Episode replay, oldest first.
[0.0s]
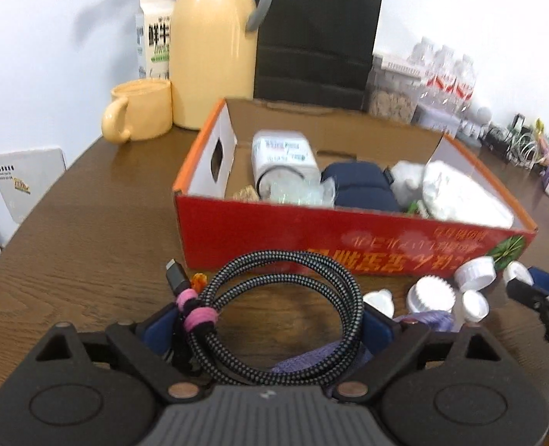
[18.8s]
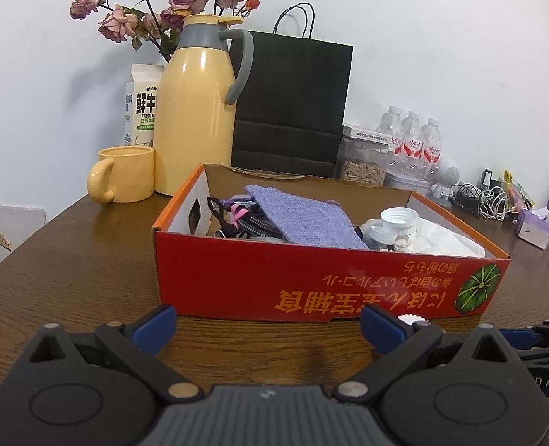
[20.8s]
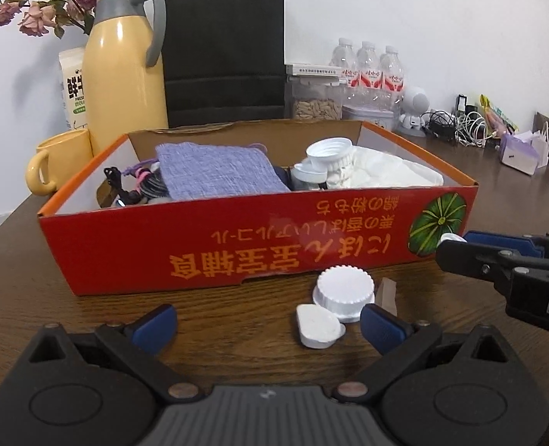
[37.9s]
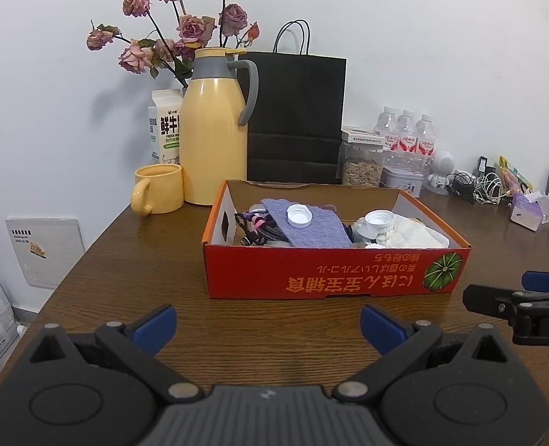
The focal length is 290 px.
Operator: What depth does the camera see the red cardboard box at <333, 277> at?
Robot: Around 308 mm
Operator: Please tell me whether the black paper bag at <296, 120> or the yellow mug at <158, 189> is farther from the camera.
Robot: The black paper bag
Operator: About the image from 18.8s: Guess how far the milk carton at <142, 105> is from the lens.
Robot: Around 470 mm
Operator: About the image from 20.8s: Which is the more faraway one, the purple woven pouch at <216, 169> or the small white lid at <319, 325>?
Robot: The purple woven pouch
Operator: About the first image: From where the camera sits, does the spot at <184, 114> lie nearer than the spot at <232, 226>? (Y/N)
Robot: N
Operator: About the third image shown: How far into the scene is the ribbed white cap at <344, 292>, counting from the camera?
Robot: Around 172 mm
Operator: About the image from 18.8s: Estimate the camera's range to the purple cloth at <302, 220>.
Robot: Around 248 mm
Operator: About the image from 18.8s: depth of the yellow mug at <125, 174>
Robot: Around 394 mm
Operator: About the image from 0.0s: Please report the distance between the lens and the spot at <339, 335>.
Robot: Around 187 mm
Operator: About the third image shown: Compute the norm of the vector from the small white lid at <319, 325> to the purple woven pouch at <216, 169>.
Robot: Around 134 mm
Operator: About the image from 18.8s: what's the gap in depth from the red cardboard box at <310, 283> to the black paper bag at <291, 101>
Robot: Around 359 mm
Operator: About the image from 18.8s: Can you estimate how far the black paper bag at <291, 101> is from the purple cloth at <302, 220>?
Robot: Around 398 mm
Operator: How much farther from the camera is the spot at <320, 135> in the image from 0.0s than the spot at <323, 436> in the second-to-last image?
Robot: 339 mm
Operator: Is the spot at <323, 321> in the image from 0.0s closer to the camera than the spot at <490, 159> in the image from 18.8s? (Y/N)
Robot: Y
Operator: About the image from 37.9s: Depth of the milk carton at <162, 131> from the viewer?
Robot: Around 575 mm
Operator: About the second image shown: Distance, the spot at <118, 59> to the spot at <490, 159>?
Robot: Around 1136 mm
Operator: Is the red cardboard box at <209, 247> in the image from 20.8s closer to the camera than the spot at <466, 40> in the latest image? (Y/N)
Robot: Y
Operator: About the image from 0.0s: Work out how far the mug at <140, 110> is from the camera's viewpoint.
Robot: Around 365 mm
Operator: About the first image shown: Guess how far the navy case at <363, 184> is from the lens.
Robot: Around 275 mm
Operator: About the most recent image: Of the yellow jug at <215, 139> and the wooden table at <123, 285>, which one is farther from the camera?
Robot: The yellow jug
